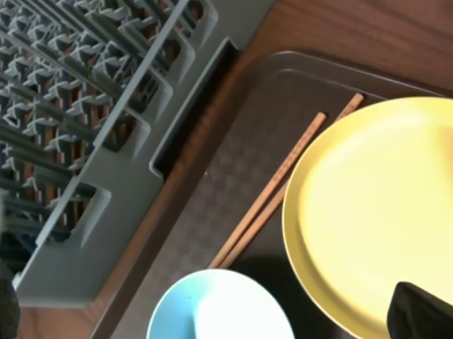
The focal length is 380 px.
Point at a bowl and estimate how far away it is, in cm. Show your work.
Pixel: (220, 336)
Edges: (148, 328), (290, 328)
Span in the image = 290 - 148 = 142 px
Physical span ≈ 11.1 cm
Distance = focal length × physical span / span in the image = 380 × 11.1 / 142 = 29.7 cm
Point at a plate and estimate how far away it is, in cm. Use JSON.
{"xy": [429, 197], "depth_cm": 27.8}
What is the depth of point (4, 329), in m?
0.09
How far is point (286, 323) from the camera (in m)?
0.26
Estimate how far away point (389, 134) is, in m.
0.29
